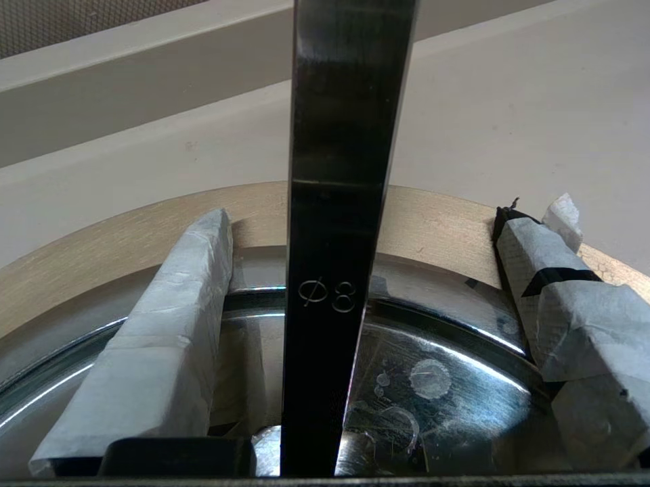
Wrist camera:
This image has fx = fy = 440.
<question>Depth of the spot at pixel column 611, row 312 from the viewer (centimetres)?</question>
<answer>Roughly 7.3 centimetres</answer>
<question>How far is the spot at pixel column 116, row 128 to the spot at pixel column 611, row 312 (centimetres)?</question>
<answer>Roughly 15.8 centimetres</answer>
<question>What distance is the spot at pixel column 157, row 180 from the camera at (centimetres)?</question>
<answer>Roughly 14.8 centimetres</answer>
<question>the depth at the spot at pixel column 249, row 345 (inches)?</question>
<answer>Roughly 4.1 inches</answer>
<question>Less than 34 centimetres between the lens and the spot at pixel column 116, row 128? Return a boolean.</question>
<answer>True</answer>
